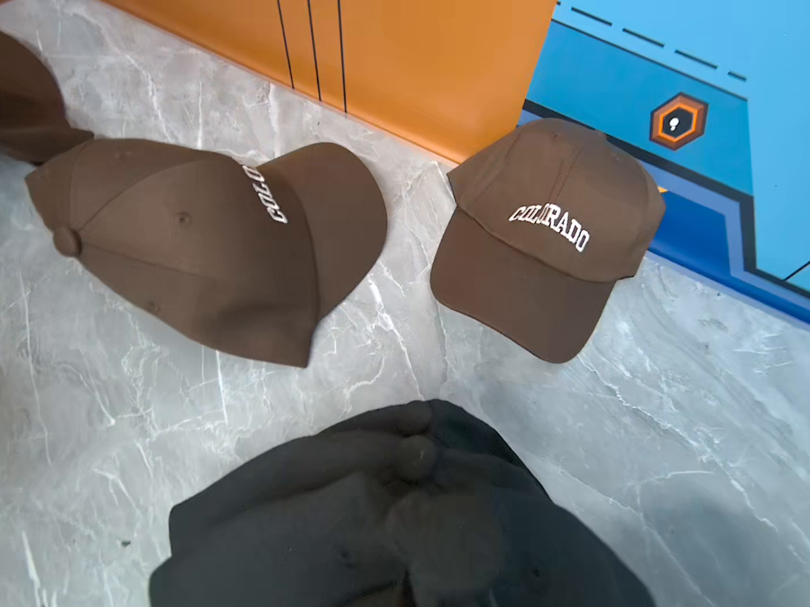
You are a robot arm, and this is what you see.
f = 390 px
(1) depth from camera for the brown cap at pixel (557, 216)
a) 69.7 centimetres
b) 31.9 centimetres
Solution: b) 31.9 centimetres
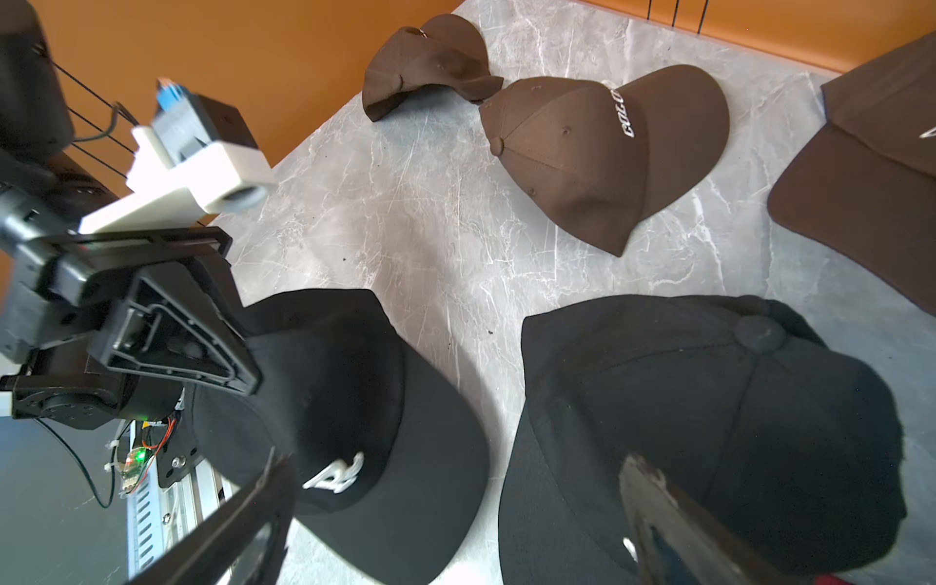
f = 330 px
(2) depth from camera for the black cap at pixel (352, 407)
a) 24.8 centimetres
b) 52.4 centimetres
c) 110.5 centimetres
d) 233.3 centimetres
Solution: a) 24.8 centimetres
